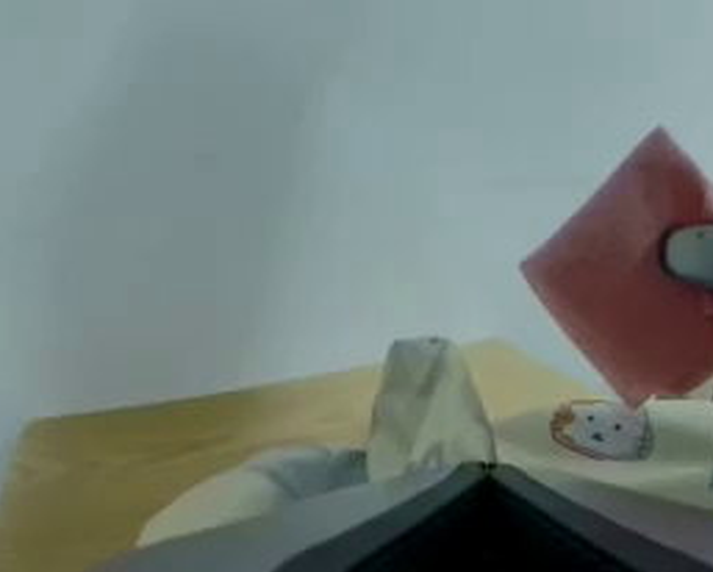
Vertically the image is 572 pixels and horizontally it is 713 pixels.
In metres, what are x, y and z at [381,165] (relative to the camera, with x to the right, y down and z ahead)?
(0.025, -0.138, 0.470)

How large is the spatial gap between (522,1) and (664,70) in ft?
1.288

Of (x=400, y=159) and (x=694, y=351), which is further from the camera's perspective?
(x=400, y=159)

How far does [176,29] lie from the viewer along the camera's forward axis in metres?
0.361

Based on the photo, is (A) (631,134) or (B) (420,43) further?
(A) (631,134)

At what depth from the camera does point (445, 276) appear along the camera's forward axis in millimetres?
544

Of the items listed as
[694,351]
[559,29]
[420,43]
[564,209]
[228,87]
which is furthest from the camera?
[564,209]

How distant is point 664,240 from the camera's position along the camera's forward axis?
0.483 ft

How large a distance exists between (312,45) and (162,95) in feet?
0.508

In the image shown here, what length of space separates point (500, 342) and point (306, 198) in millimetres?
350

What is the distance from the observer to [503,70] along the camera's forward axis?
0.485 metres

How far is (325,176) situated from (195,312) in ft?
0.645

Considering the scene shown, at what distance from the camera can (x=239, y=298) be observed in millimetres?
460

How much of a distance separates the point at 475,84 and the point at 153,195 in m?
0.387

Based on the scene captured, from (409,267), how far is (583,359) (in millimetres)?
451

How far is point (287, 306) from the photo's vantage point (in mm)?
481

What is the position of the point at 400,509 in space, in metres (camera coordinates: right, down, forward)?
(0.008, 0.048, 0.086)

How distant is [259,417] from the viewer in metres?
0.432

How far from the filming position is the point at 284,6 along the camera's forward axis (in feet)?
1.262

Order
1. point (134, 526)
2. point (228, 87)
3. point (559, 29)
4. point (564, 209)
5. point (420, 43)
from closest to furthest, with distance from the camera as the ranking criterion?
point (134, 526) < point (228, 87) < point (420, 43) < point (559, 29) < point (564, 209)

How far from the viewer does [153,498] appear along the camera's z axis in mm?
323

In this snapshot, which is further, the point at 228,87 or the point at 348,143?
the point at 348,143

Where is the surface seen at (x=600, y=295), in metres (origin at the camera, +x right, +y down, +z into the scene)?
(0.113, 0.006, 0.173)
